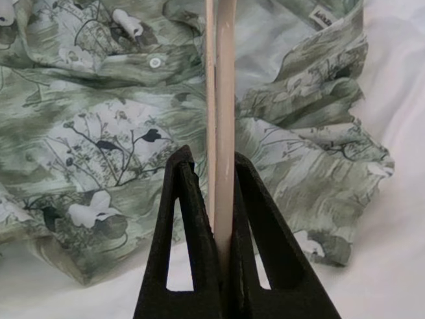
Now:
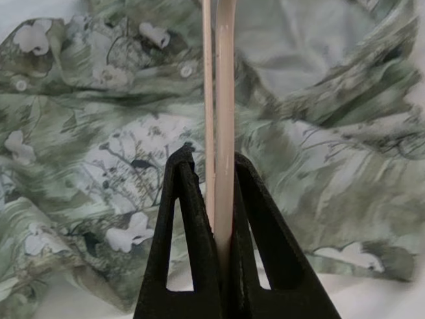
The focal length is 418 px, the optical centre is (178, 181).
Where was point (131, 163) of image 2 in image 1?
[96, 143]
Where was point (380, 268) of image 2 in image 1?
[322, 253]
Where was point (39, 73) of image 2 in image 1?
[1, 44]
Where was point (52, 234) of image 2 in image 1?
[16, 204]
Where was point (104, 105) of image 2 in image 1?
[71, 84]
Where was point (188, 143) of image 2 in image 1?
[153, 130]
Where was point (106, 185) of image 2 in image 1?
[70, 162]
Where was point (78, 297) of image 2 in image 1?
[34, 270]
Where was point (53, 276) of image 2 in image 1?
[10, 247]
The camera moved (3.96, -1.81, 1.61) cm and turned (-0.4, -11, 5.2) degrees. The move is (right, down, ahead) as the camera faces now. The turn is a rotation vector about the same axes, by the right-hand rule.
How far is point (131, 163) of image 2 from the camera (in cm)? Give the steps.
In image 1: (96, 143)
Lens distortion: small
Without the rotation = (96, 143) rotated by (0.4, 11, -5.2) degrees = (174, 145)
Shift in x = 174 - 131 = 43 px
Pixels from centre = 174 - 178 = -4 px
Depth = (focal length * move right - pixels from centre * move ahead) / shift = (418 * 3.96 - (-4) * 1.61) / 43 = (1655.28 - (-6.44)) / 43 = 1661.72 / 43 = 38.6 cm
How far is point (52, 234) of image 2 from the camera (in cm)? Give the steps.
In image 1: (16, 204)
Lens distortion: small
Without the rotation = (16, 204) rotated by (0.4, 11, -5.2) degrees = (105, 210)
Shift in x = 105 - 52 = 53 px
Pixels from centre = 105 - 178 = -73 px
Depth = (focal length * move right - pixels from centre * move ahead) / shift = (418 * 3.96 - (-73) * 1.61) / 53 = (1655.28 - (-117.53)) / 53 = 1772.81 / 53 = 33.4 cm
